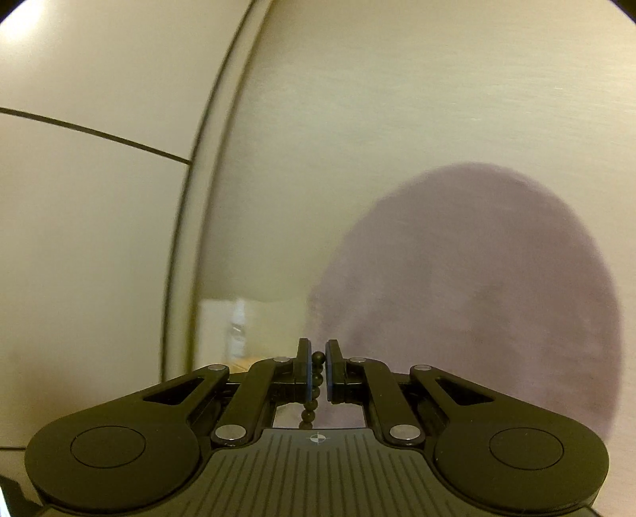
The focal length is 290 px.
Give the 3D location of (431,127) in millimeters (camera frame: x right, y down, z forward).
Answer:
(161, -206, 357)

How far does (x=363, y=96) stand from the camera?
1.415ft

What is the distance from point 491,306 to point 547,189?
15.3cm

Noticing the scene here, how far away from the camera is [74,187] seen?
1.278 ft

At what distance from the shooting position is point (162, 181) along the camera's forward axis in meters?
0.543

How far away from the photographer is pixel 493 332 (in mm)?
272

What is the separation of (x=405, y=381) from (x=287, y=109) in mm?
584

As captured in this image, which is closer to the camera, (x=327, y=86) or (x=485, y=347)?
(x=485, y=347)

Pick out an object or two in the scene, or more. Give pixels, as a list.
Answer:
- dark bead necklace [316,382]

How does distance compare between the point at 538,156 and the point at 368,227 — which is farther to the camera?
the point at 368,227

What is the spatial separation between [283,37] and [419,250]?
661 mm

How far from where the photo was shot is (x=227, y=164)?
61.7cm

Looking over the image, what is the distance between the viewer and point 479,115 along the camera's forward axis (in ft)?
1.033

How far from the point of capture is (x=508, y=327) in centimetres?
26.2

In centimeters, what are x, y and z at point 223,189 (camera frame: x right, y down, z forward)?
(-19.9, -18.7, 61.2)

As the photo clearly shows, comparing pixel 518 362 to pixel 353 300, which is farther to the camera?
pixel 353 300

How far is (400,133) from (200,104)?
0.466 m

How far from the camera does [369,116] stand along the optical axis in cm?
42.1
